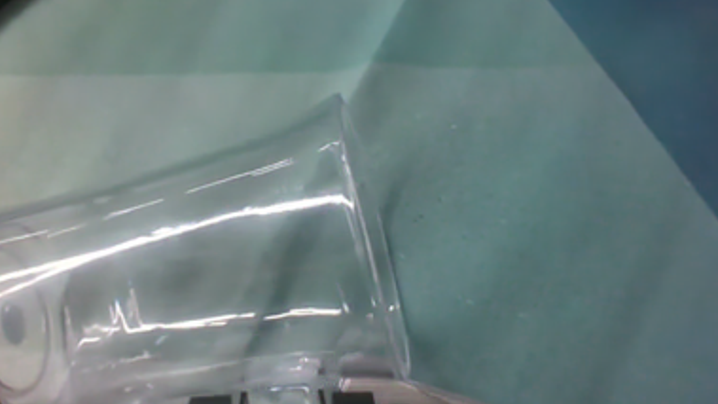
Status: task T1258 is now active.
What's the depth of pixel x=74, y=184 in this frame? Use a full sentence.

Pixel x=74, y=184 has a depth from the camera of 33.1 centimetres.

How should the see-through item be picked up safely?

Grip it gently around its side, since the smooth, clear wall could slip or crack if squeezed hard.

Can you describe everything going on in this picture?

A clear, shiny cup lies on its side with its open rim pointing to the right. Beneath it is a pale green surface with creases and a few small specks. A darker blue area fills the upper right corner.

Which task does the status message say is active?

T1258

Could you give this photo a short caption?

Clear cup lying on its side

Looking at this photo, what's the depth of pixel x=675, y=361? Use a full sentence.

Along the camera's viewing axis, pixel x=675, y=361 is 29.5 centimetres out.

